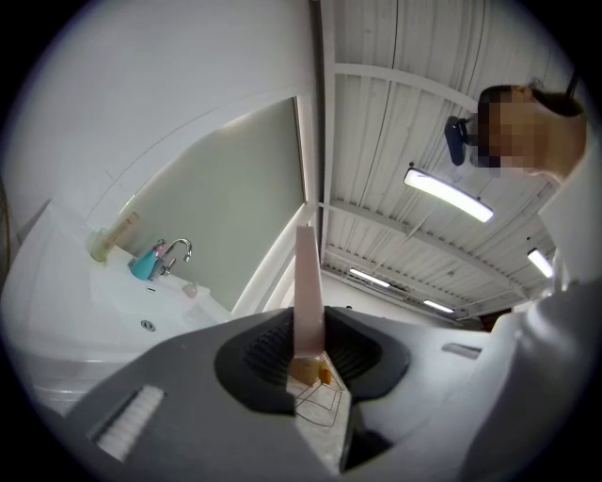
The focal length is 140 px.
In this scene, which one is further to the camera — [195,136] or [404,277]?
[404,277]

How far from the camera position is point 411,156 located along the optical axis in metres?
1.253

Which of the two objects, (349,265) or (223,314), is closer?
(223,314)

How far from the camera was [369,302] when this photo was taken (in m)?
4.074

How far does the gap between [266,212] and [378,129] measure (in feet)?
5.066

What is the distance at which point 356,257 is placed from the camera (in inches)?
138.56

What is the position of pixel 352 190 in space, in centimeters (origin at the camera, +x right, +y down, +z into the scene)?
(77.2, -75.2, 209.7)

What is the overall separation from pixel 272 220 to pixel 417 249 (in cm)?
268.3

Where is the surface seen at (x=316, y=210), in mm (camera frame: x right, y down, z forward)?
(237, -493, 2445)

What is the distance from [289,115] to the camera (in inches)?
44.61

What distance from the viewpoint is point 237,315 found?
147.1 centimetres

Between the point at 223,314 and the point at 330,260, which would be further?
the point at 330,260

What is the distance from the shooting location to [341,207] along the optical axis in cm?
229.4

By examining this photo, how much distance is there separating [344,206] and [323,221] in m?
0.599

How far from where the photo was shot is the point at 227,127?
702mm

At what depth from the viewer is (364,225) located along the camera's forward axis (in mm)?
2585

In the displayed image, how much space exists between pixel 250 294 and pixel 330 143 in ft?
6.650

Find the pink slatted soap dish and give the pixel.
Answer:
[308,282]
